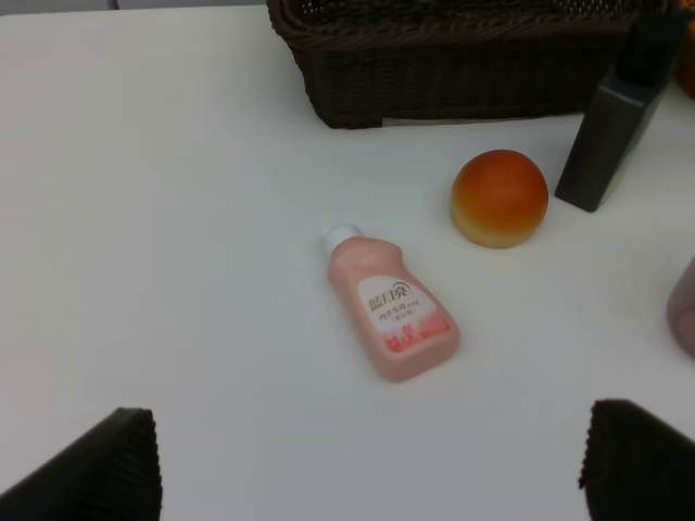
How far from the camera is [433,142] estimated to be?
0.540 metres

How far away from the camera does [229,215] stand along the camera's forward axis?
49.4 cm

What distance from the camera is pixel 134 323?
17.31 inches

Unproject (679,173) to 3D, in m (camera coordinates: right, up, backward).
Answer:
(0.262, 0.067, -0.521)

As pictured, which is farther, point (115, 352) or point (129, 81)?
point (129, 81)

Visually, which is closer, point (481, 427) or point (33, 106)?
point (481, 427)

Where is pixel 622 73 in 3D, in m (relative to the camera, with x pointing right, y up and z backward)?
(0.174, 0.116, -0.417)

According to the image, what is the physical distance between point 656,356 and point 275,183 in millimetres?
293

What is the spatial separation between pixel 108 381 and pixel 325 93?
0.265m

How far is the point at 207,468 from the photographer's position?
384 mm

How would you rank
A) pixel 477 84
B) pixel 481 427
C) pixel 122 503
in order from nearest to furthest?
1. pixel 122 503
2. pixel 481 427
3. pixel 477 84

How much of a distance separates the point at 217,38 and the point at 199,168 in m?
0.162

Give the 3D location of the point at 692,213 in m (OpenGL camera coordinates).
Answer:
(0.260, 0.034, -0.498)

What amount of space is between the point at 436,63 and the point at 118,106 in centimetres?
26.6

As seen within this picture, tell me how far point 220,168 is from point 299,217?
0.261ft

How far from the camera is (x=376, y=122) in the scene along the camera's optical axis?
54.7cm

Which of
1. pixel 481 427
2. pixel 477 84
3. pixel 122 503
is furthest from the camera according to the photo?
pixel 477 84

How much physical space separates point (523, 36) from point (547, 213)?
12.8cm

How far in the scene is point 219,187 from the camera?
509mm

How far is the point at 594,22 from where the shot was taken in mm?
464

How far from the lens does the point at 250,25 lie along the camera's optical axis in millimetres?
624

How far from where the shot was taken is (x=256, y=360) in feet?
1.392

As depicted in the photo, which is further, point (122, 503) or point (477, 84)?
point (477, 84)
